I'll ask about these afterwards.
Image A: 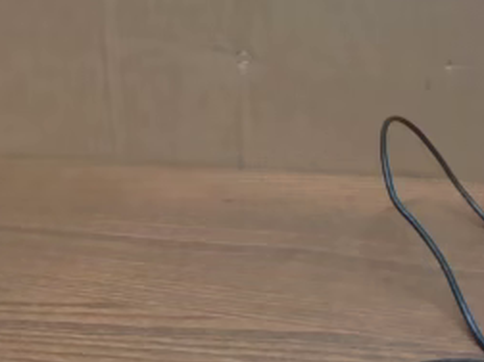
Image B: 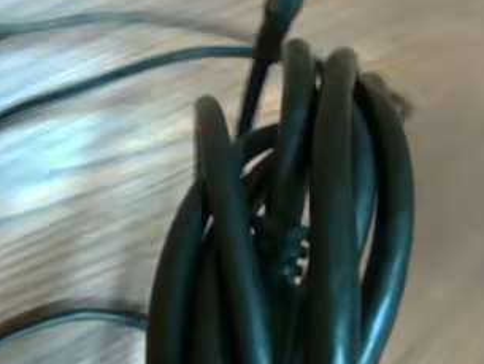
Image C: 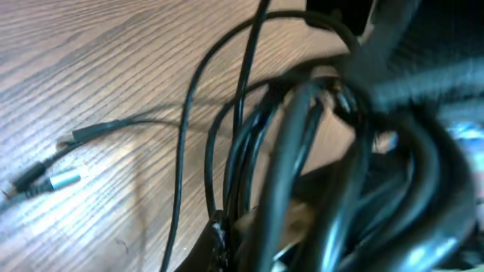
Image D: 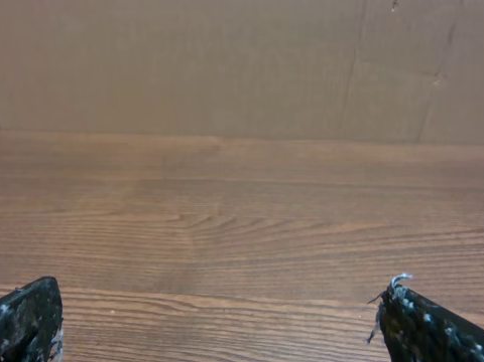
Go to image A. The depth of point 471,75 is 0.574 metres.
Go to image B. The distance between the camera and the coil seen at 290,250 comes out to 0.078 metres.
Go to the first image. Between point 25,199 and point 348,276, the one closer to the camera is point 348,276.
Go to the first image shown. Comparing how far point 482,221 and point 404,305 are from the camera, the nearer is point 404,305.
